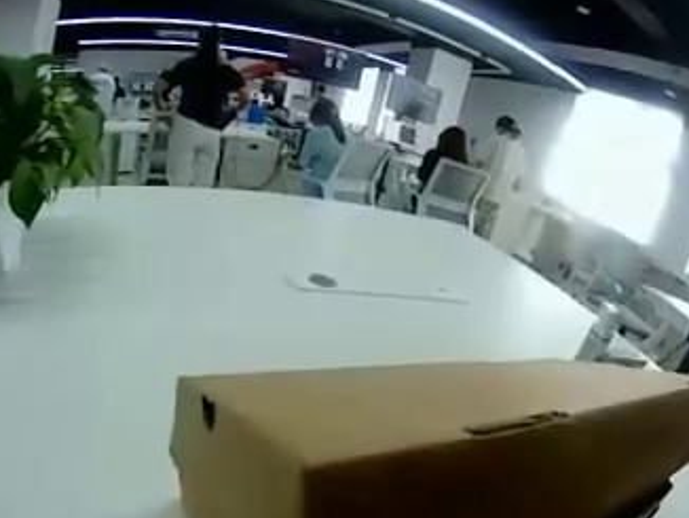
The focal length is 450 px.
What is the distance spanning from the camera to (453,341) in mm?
536

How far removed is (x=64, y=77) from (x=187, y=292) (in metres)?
0.344

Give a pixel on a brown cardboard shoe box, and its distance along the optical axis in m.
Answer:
(436, 485), 0.076 m

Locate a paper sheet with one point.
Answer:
(381,286)

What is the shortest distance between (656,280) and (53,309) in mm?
4339

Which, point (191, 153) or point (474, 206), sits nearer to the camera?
point (191, 153)

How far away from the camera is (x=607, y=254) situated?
10.003 ft

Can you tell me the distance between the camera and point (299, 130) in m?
3.121

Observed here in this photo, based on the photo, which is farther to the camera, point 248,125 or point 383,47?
point 383,47

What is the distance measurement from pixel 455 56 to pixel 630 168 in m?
2.595

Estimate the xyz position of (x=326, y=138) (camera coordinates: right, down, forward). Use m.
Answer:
(-0.099, -0.770, 2.751)

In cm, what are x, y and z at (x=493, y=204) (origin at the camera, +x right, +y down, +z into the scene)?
(119.3, -49.9, 349.1)

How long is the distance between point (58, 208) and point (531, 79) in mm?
5620

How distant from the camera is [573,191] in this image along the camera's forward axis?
14.305 feet

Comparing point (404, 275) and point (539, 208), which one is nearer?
point (404, 275)

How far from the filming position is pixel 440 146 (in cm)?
312.1

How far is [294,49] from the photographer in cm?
299.2

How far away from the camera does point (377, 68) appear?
5940 mm

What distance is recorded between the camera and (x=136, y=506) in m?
0.212
